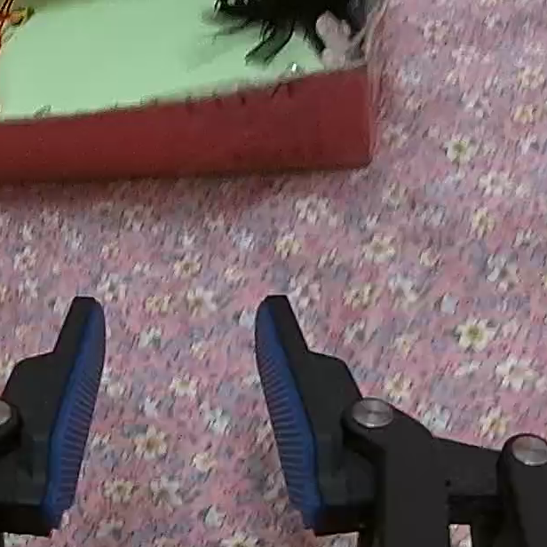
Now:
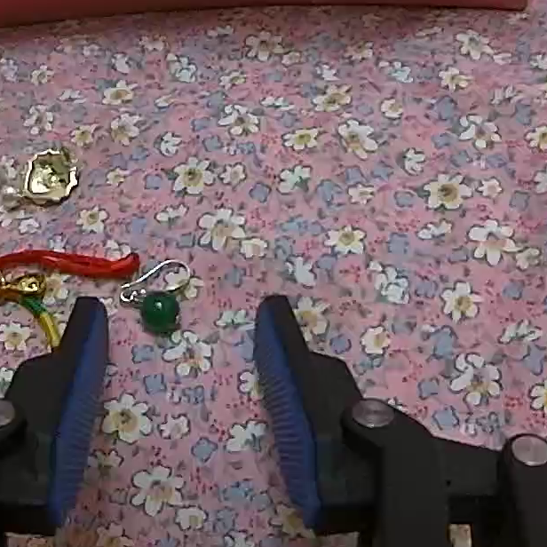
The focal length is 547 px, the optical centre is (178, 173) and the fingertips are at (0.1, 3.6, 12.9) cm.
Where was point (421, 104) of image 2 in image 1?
[259, 268]
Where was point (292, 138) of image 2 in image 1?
[150, 303]
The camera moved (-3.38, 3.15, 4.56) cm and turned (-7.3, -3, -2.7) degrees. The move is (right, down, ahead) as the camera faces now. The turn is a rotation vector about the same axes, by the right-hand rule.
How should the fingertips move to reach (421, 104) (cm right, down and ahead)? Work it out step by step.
Same point in image 1: (259, 268)
Lens distortion: too large to triangulate
Depth ≈ 14.7 cm
Right of the camera ≈ 7.1 cm
Down from the camera ≈ -2.0 cm
Offset = (right, down, depth) − fingertips = (7.1, -2.0, 14.7) − (0.1, 3.6, 12.9) = (7.0, -5.6, 1.8) cm
Is that point where the fingertips would close? no
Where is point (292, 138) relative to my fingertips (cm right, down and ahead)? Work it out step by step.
Same point in image 1: (150, 303)
Lens distortion: small
With the camera's turn undone = (150, 303) rotated by (7.3, 3, 2.7) degrees = (175, 230)
Parallax in x = 175 − 292 = -117 px
Pixels from centre = 175 − 178 = -3 px
Depth = (focal length × move right − pixels from centre × move ahead) / parallax = (547 × (-3.38) − (-3) × 4.56) / (-117) = (-1848.86 − (-13.68)) / (-117) = -1835.18 / (-117) = 15.7 cm
Right of the camera = (x − centre x) × depth / focal length = (292 − 178) × 15.7 / 547 = 3.3 cm
Down from the camera = (y − centre y) × depth / focal length = (138 − 173) × 15.7 / 547 = -1.0 cm
Offset = (right, down, depth) − fingertips = (3.3, -1.0, 15.7) − (0.1, 3.6, 12.9) = (3.2, -4.6, 2.8) cm
Is that point where the fingertips would close? no
